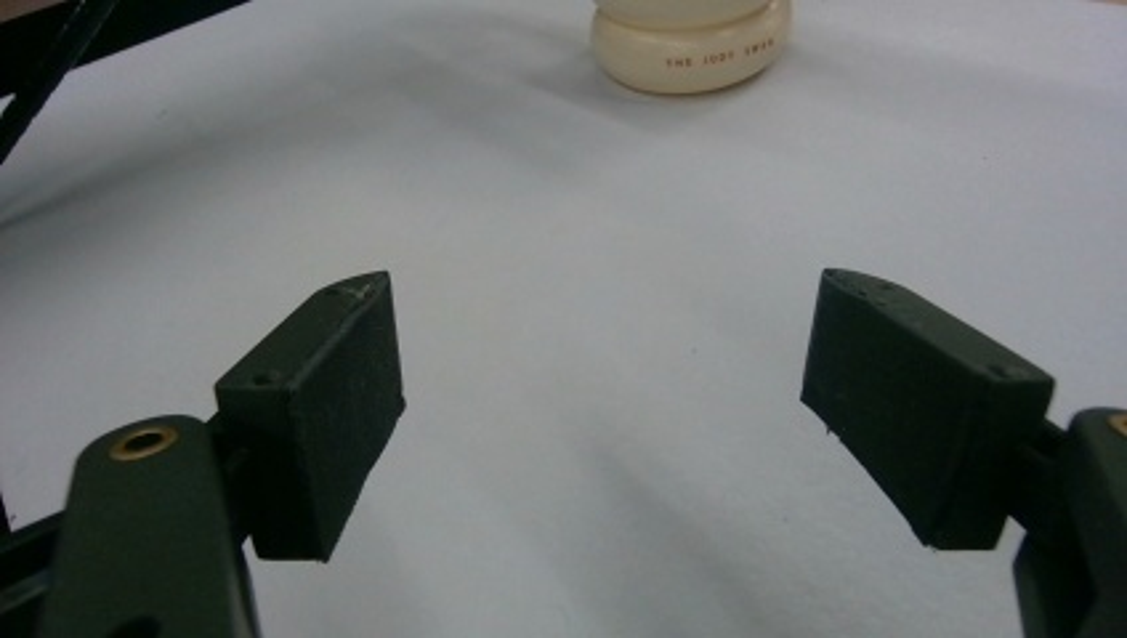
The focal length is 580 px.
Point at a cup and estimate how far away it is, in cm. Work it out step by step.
Location: (692, 51)
Edges: (594, 47), (782, 47)
Apparent size = 782 − 594 = 188 px
Real size ≈ 9.3 cm
Depth = focal length × real size ÷ apparent size = 580 × 9.3 ÷ 188 = 28.7 cm
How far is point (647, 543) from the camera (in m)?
0.148
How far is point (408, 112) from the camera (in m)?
0.323
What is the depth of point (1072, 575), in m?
0.062
